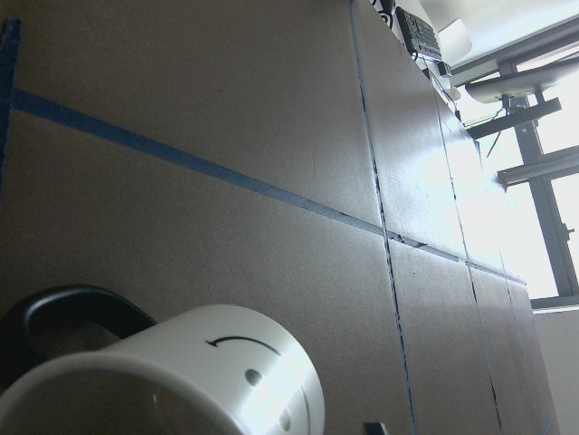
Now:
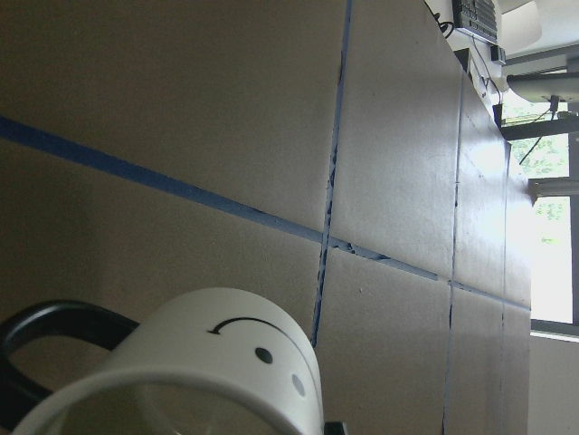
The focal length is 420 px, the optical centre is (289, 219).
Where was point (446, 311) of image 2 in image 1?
[470, 287]
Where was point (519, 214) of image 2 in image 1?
[498, 201]
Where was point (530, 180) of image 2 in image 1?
[498, 172]
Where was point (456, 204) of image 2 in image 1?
[455, 197]
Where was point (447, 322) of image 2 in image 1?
[473, 297]
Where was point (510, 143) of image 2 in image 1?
[478, 141]
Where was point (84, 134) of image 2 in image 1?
[250, 169]
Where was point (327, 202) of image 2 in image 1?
[379, 203]
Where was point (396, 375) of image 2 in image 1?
[452, 343]
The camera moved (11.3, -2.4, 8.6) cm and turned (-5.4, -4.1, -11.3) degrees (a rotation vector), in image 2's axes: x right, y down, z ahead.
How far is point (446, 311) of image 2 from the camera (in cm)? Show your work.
Same point in image 1: (470, 287)
Lens distortion: small
With the camera's turn undone = (470, 287) rotated by (5.4, 4.1, 11.3) degrees = (490, 286)
Shift in x = 490 − 446 = 44 px
Pixels from centre = 490 − 289 = 201 px
Depth = (focal length × move right − pixels from centre × move ahead) / shift = (420 × 11.3 − 201 × 8.6) / 44 = (4746 − 1728.6) / 44 = 3017.4 / 44 = 68.6 cm
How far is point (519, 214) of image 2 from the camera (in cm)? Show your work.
Same point in image 1: (498, 201)
Lens distortion: small
With the camera's turn undone = (498, 201) rotated by (5.4, 4.1, 11.3) degrees = (541, 206)
Shift in x = 541 − 519 = 22 px
Pixels from centre = 541 − 289 = 252 px
Depth = (focal length × move right − pixels from centre × move ahead) / shift = (420 × 11.3 − 252 × 8.6) / 22 = (4746 − 2167.2) / 22 = 2578.8 / 22 = 117.2 cm
